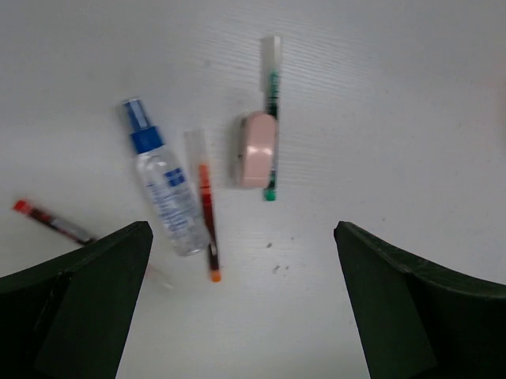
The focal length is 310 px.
To set a sponge in the same half of the image as the bottle at column 162, row 175, should the robot put it in the right or left half? left
After a left-right mirror of this image, would the blue cap at column 146, row 138 sit in the left or right half? right
